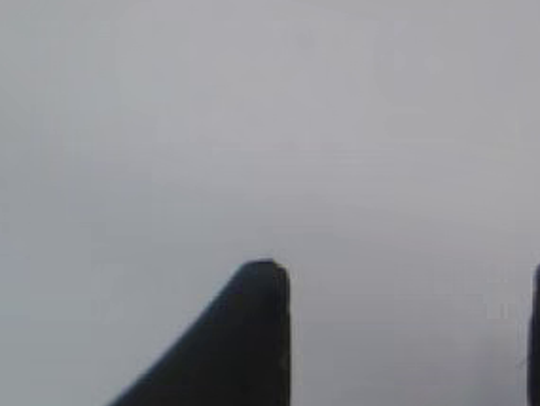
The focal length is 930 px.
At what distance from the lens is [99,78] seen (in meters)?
0.344

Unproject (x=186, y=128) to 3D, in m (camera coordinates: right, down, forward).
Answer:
(-0.030, -0.027, 0.342)

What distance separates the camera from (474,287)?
33.4 centimetres

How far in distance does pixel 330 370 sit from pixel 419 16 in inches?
5.13

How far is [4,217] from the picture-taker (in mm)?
348

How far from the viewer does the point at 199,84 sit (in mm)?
341

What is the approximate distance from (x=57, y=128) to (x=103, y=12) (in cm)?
4.4

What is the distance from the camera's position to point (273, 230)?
0.340 meters

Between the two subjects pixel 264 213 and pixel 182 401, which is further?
pixel 264 213

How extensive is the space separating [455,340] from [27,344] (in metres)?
0.149

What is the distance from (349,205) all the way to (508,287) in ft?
0.210

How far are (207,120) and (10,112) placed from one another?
0.227 feet

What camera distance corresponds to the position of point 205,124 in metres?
0.341

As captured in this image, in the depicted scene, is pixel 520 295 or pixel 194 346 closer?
pixel 194 346

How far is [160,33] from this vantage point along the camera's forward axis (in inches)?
13.47

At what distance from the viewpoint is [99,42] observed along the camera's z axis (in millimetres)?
344

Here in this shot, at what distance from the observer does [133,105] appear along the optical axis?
343 millimetres

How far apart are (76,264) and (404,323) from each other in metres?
0.117

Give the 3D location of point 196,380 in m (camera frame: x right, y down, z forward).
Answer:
(-0.007, 0.016, 0.092)

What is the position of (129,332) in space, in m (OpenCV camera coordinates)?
(-0.048, 0.044, 0.345)

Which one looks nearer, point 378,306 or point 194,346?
point 194,346
